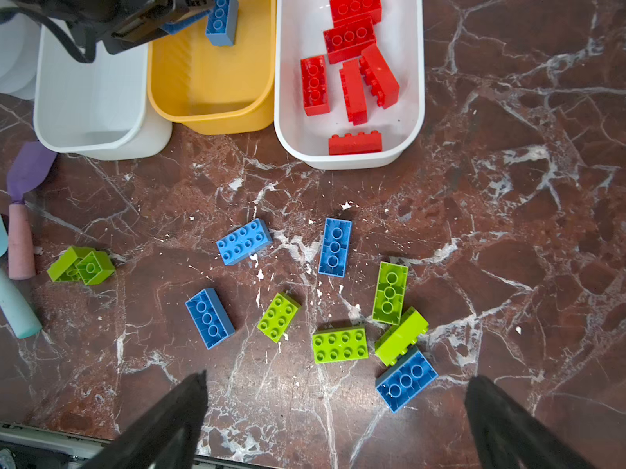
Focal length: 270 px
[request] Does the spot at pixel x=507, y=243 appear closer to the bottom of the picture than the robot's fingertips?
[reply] no
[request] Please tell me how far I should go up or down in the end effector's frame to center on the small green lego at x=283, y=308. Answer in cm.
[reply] 13.3 cm down
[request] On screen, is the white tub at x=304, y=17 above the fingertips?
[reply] yes
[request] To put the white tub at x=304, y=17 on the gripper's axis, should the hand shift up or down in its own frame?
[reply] up
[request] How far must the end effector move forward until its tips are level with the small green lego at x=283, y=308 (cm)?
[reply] about 19.1 cm
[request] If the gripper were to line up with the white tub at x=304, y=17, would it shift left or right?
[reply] left
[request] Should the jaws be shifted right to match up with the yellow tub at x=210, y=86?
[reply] no
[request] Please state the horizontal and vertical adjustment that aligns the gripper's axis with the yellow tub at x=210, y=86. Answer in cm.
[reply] 17.2 cm left, 9.6 cm up
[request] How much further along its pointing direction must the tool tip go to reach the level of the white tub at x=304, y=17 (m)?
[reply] about 0.393 m
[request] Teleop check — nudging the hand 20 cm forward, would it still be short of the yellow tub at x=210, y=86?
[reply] yes
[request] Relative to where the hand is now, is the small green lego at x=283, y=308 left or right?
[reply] left
